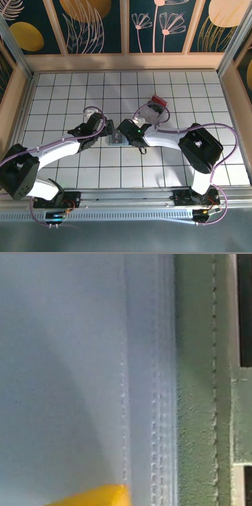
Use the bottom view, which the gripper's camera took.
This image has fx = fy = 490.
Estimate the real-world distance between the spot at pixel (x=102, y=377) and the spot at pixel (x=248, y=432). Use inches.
~1.3 inches

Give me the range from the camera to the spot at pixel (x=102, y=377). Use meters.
~0.109 meters

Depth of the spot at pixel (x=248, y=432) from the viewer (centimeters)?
~10.4 centimeters

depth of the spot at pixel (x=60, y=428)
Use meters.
~0.110 meters

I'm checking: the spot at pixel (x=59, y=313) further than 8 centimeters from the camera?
yes

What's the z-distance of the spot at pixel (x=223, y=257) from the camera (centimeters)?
~10.5 centimeters

